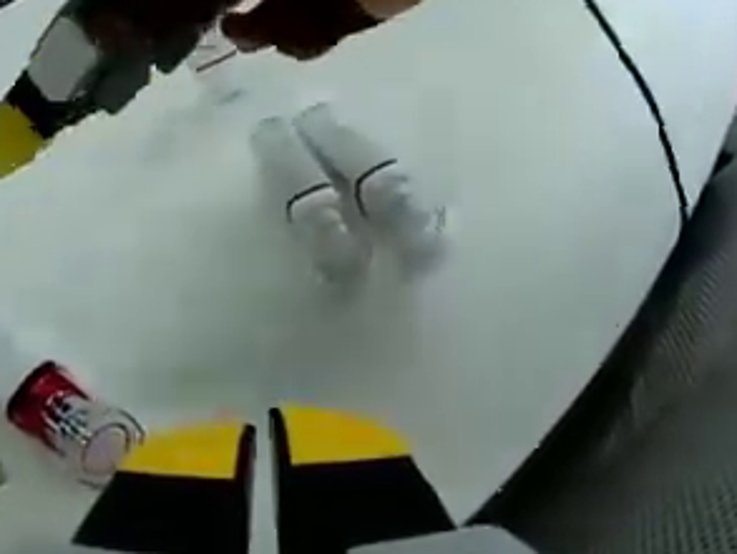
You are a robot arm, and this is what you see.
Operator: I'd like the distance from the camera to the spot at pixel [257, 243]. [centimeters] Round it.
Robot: about 30 centimeters
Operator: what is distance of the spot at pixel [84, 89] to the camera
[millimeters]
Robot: about 159 millimeters
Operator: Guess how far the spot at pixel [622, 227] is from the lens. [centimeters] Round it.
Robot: about 27 centimeters
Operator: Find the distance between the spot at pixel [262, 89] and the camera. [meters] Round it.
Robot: about 0.40 meters
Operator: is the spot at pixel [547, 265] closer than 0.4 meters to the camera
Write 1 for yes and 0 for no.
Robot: 1
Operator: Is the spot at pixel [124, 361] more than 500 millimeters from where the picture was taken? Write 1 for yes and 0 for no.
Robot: 0
